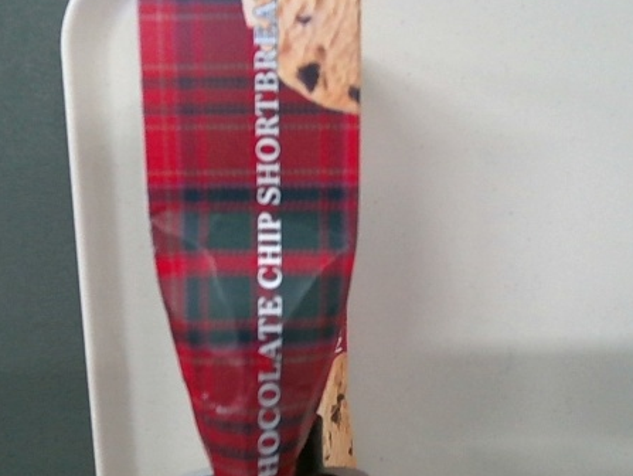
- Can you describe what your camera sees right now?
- A red and green tartan package of chocolate chip shortbread is in front of a pale tray, with a dark surface visible at the left.
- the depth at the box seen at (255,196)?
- It's about 81 mm away.
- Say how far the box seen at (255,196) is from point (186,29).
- Best guess: 25 mm.
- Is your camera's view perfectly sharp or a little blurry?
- A little blurry
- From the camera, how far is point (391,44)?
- It's 190 mm away.
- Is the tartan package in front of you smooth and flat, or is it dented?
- Dented and creased
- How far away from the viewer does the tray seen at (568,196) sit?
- 193 mm or so.
